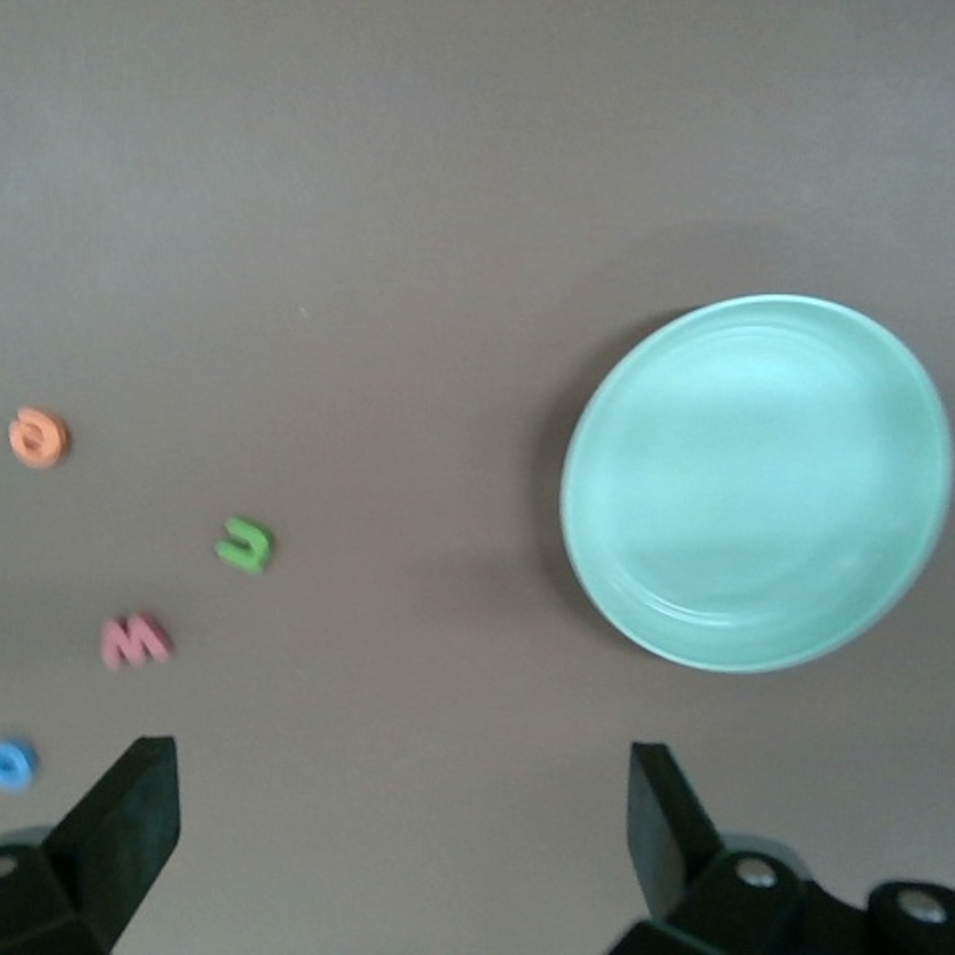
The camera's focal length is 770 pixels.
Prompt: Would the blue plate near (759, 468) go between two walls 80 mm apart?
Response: No

